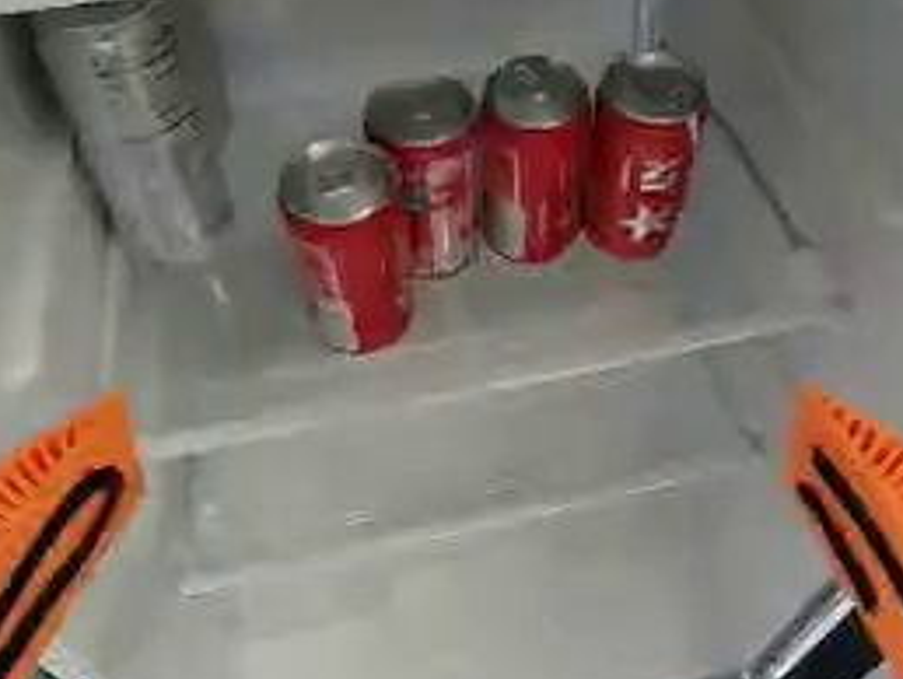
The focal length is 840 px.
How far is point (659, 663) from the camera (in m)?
0.681
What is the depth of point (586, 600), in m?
0.708
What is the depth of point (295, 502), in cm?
58.6
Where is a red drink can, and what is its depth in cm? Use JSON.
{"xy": [652, 99], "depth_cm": 41.1}
